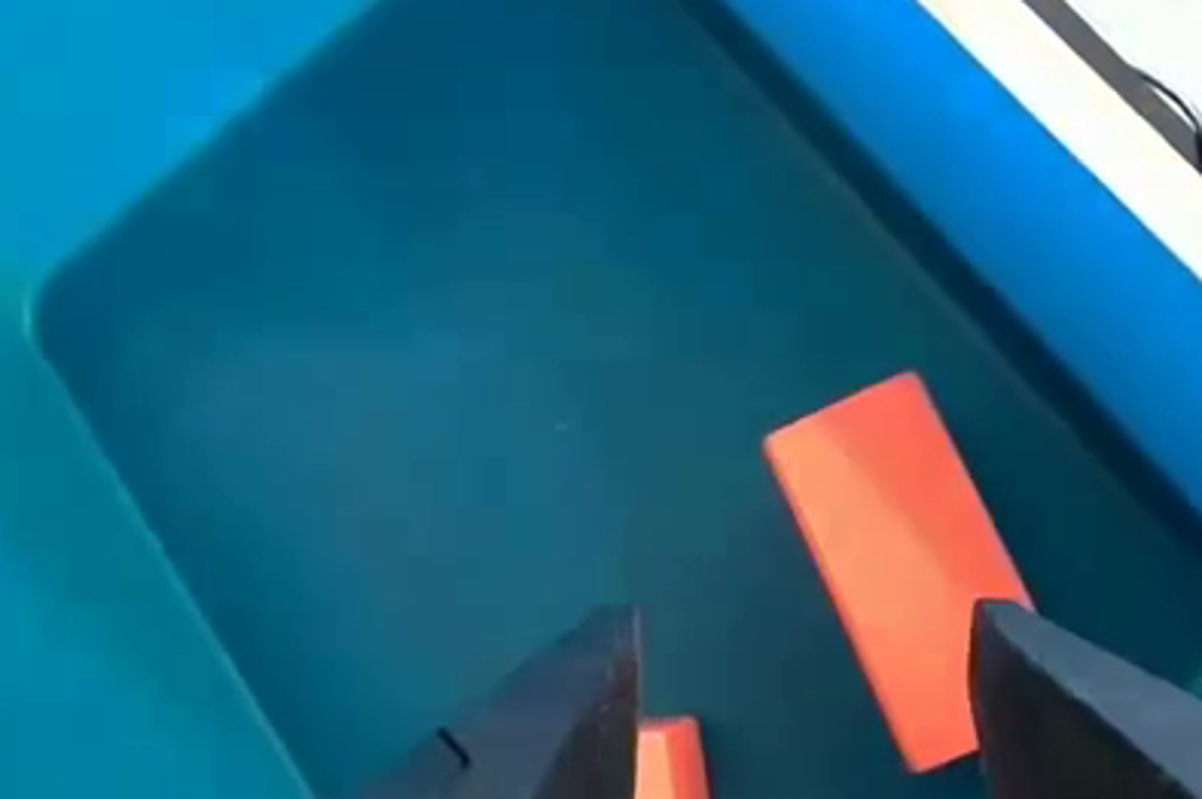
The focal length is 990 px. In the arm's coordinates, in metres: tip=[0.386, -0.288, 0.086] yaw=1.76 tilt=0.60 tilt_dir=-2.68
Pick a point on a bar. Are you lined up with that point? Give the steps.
Bar: pixel (895, 562)
Spot straight below the gripper: (851, 665)
Offset right in the image ≈ 0.009 m
Offset up in the image ≈ 0.016 m
Image right, in the arm's axes = (cos(yaw), sin(yaw)) = (cos(1.76), sin(1.76)) = (-0.188, 0.982)
Image up, in the arm's axes = (-sin(yaw), cos(yaw)) = (-0.982, -0.188)
Move = offset right × image right + offset up × image up = 0.009 × (-0.188, 0.982) + 0.016 × (-0.982, -0.188) = (-0.017, 0.006) m
Goal = tip + move = (0.386, -0.288) + (-0.017, 0.006) = (0.369, -0.282) m
Length of the move = √((-0.017)² + 0.006²) = 0.018 m
Lined up (within 0.02 m)? 0.018 < 0.02, so yes
